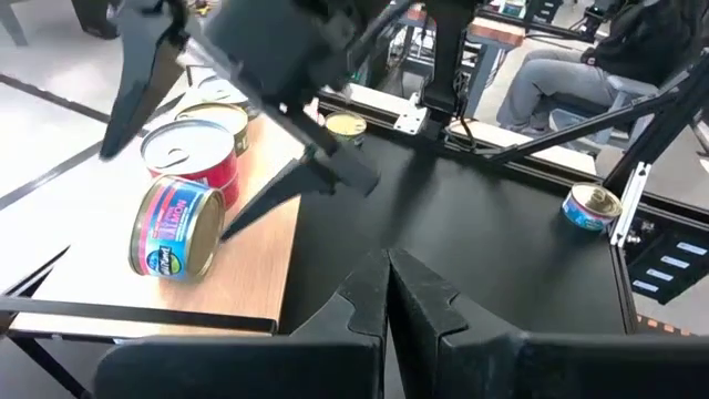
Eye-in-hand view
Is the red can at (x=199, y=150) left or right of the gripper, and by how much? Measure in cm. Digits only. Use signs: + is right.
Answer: -16.3
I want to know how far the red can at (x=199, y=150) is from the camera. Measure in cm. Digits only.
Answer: 34.5
